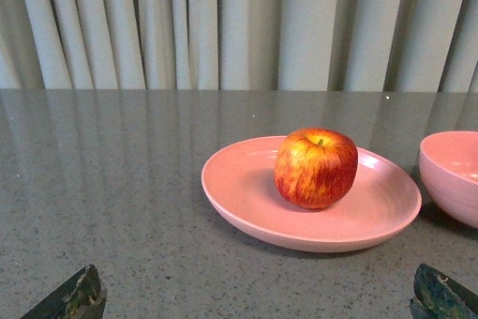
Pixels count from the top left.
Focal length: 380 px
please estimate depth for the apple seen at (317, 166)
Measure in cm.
~30.1 cm

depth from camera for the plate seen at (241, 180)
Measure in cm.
~37.4 cm

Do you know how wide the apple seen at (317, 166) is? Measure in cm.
~6.7 cm

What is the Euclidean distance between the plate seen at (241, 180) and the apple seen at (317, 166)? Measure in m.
~0.093 m

